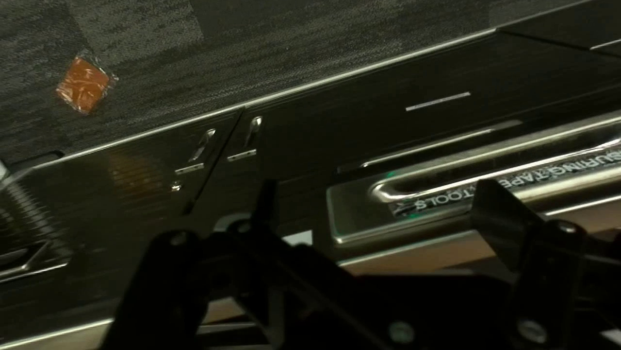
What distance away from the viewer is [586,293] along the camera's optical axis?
0.113 metres

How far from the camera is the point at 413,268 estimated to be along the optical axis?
0.724ft

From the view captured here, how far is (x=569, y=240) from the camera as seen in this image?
0.355 feet

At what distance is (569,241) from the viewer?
10.8 cm

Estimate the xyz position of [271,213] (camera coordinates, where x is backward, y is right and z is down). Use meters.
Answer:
(-0.130, -0.015, 0.013)

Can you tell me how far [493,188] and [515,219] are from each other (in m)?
0.022

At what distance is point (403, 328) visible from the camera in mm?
67

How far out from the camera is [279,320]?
99mm

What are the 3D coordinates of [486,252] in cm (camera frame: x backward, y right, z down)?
(-21.4, 10.5, 4.6)

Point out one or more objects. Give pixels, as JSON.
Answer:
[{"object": "silver handle", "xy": [353, 214]}]

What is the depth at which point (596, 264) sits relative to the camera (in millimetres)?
111

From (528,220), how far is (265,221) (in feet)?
0.302

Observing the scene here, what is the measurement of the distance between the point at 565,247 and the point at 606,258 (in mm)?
21

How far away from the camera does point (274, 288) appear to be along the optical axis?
94 millimetres
